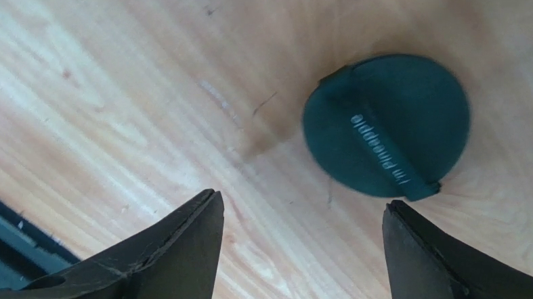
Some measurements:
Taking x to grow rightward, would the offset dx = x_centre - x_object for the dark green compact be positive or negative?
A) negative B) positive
A)
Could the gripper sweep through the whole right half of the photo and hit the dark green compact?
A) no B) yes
B)
